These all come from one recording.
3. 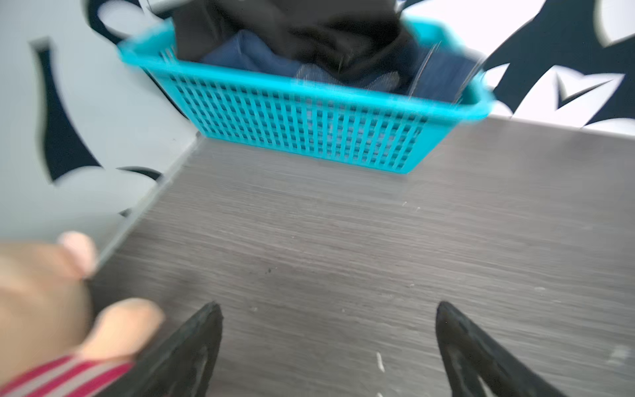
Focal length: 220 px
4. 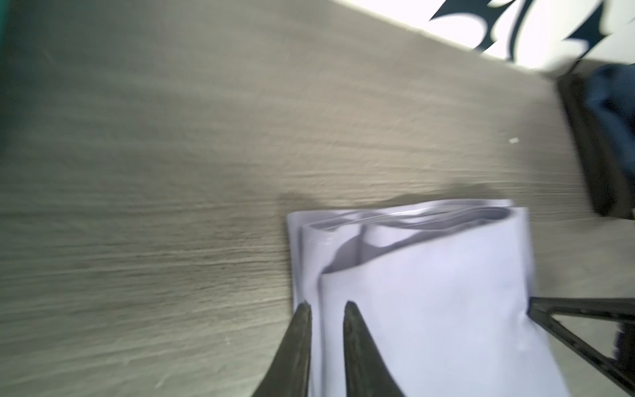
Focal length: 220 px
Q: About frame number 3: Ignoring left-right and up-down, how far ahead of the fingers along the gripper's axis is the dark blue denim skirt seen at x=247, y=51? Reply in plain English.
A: Approximately 6.5 inches.
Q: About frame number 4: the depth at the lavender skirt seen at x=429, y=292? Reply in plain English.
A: The camera is 6.5 inches from the lavender skirt seen at x=429, y=292.
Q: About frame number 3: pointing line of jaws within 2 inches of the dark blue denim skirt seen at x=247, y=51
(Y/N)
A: N
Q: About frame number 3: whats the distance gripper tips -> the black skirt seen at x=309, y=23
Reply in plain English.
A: About 9.4 inches.
